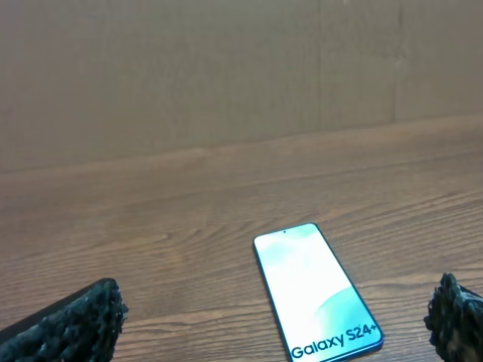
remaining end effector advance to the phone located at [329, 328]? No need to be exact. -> 0.11 m
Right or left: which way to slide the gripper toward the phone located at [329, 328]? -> Right
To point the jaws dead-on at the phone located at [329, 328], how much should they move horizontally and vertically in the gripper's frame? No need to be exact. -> Right: 0.04 m / down: 0.15 m
